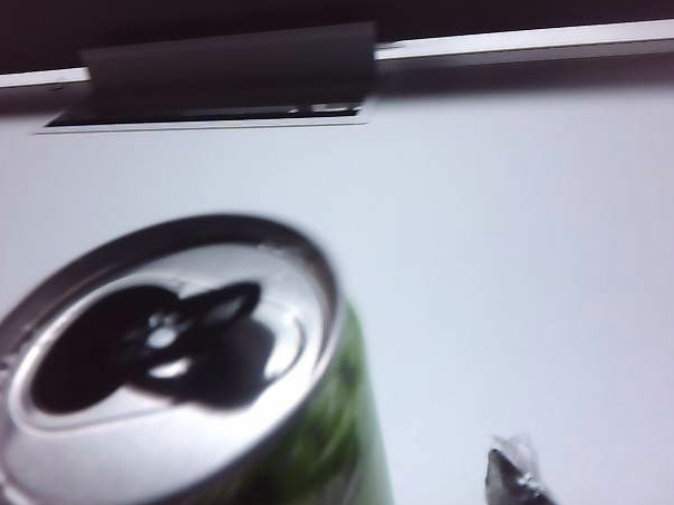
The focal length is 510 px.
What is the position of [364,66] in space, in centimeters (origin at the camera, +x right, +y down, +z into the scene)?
(2.8, -19.2, 52.4)

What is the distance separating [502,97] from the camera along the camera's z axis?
44.9cm

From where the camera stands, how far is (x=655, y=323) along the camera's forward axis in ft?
0.765

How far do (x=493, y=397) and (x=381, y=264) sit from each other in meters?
0.106

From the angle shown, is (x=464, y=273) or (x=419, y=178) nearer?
(x=464, y=273)

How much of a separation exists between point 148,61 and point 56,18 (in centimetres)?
14.3

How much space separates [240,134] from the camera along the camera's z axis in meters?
0.481

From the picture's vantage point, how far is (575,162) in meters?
0.350

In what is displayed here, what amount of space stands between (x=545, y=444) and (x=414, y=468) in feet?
0.169

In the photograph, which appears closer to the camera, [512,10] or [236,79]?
[512,10]

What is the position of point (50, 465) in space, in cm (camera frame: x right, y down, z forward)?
(-12.6, 9.4, 22.3)

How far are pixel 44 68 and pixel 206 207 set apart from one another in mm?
466

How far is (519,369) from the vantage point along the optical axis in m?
0.226

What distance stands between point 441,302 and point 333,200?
13.0 centimetres

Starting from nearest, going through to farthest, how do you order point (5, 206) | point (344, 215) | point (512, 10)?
point (344, 215) → point (5, 206) → point (512, 10)

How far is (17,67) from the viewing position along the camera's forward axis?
0.691 metres

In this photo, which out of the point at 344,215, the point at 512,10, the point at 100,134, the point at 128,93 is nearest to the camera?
the point at 344,215

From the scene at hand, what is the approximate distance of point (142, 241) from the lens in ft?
1.188

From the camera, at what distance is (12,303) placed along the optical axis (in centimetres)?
32.8

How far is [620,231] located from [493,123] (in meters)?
0.160

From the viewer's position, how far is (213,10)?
1.836ft

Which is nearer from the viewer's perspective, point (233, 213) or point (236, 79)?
point (233, 213)

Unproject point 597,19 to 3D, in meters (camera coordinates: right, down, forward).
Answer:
(0.239, -0.214, 0.469)
